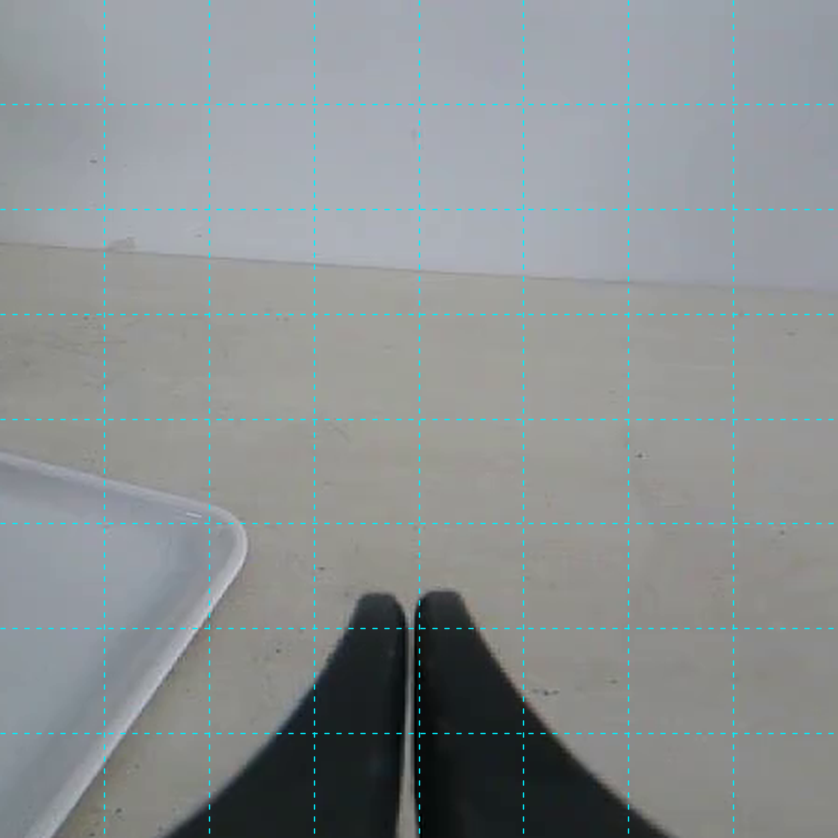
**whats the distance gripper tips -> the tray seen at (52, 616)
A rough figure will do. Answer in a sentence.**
Distance is 29 cm.

